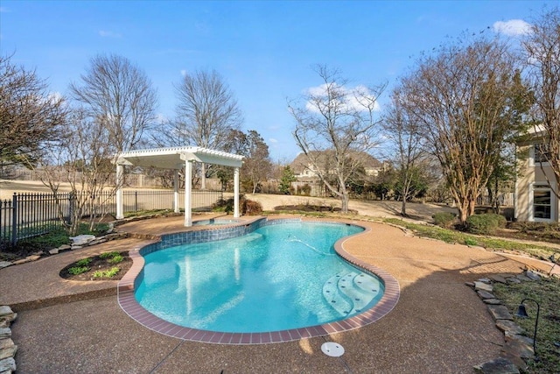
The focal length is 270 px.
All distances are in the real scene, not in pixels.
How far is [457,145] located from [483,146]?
1146mm

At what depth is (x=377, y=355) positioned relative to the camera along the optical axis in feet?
9.97

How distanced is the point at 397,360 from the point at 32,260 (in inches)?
315

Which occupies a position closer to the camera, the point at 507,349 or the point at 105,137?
the point at 507,349

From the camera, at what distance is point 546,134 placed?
38.1 ft

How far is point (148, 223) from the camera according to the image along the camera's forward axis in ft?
40.0

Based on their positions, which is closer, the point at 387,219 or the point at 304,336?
the point at 304,336

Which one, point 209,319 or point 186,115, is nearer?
point 209,319

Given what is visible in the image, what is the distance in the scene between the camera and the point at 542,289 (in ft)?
17.1

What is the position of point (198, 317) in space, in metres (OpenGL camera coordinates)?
(-1.41, -2.25, -4.69)

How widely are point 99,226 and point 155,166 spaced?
599 cm

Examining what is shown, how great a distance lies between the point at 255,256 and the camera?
8953 millimetres

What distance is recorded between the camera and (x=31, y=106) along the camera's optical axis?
25.2ft

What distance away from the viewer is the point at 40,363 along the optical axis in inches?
112

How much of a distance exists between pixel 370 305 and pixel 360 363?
2253 mm

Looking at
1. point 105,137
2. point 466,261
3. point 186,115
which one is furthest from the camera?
point 186,115

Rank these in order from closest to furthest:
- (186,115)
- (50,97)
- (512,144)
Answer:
(50,97) < (512,144) < (186,115)

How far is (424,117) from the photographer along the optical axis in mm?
13961

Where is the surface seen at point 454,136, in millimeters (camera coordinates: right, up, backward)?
(8344, 2426, -12969)

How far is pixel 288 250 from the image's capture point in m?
9.75

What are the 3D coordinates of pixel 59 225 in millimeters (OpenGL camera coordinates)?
(-7851, -1374, -9680)

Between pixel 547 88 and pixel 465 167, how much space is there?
4141 mm

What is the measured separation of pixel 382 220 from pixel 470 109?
670 cm
